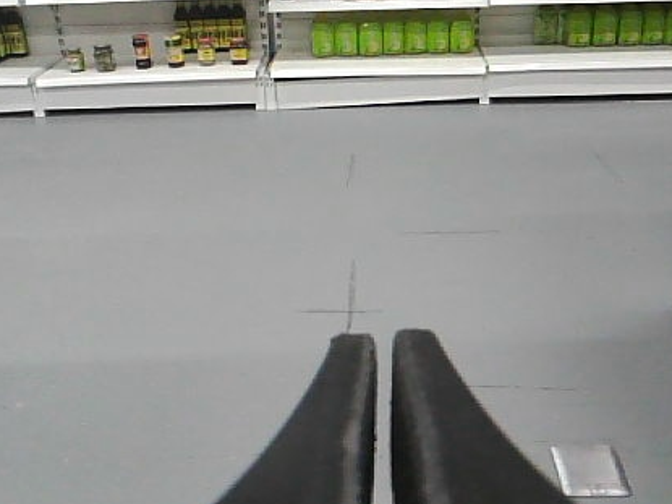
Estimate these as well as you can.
nearer the camera, the spot at pixel 267,268 or the spot at pixel 470,104: the spot at pixel 267,268
the spot at pixel 368,148 or the spot at pixel 632,39 nearer camera: the spot at pixel 368,148
direct distance the spot at pixel 36,436–the spot at pixel 429,46: 2.37 m
the spot at pixel 36,436 observed depth: 1.56 m
the spot at pixel 368,148 / the spot at pixel 632,39 distance: 1.35 m
3D dist the spot at pixel 575,106 to the spot at pixel 470,104: 0.43 m
depth at the spot at pixel 575,106: 3.19 m
